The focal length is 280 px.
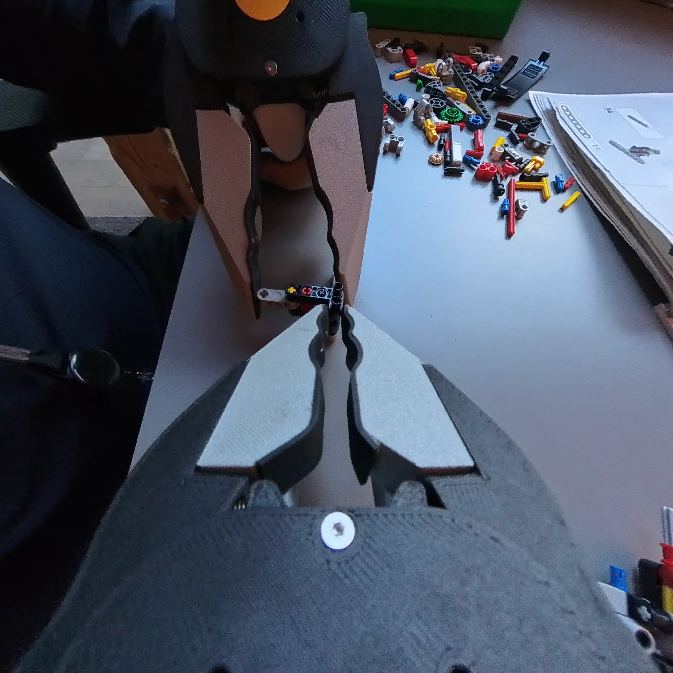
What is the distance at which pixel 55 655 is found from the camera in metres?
0.04

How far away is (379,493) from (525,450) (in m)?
0.09

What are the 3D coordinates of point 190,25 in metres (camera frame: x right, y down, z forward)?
(-0.062, -0.133, 0.121)

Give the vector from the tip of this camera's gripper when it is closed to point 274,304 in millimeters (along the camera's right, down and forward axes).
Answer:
(-34, -4, 5)

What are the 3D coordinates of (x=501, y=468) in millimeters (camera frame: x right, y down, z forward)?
(37, 30, 64)

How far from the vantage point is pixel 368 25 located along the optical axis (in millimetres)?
350

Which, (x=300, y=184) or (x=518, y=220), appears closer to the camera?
(x=300, y=184)

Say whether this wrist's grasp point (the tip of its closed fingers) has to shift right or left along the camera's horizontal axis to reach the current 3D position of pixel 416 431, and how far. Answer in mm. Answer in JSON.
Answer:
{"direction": "right", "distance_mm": 21}

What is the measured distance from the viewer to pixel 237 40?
4.82 inches

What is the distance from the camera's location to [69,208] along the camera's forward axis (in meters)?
0.39

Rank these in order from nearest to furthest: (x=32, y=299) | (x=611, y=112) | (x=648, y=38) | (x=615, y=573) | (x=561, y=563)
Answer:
1. (x=561, y=563)
2. (x=615, y=573)
3. (x=32, y=299)
4. (x=611, y=112)
5. (x=648, y=38)

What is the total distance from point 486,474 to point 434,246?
185mm

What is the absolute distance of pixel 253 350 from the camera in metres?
0.18

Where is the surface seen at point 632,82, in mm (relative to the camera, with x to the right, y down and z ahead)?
(330, -283, 315)

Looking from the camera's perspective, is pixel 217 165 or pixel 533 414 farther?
pixel 533 414

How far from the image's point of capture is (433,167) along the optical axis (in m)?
0.25

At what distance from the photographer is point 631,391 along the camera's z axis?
0.563 feet

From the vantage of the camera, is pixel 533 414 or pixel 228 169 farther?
pixel 533 414

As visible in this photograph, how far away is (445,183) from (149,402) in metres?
0.28

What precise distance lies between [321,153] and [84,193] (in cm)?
155.5

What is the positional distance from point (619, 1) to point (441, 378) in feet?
2.25

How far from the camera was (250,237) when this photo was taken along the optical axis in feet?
0.47

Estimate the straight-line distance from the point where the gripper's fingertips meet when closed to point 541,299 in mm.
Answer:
150

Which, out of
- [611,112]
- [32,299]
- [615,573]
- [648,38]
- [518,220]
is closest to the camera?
[615,573]

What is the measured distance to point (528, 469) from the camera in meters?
0.06

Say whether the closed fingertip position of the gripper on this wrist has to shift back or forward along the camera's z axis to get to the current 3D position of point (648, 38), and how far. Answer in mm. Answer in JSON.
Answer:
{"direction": "forward", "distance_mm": 204}

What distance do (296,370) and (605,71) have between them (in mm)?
504
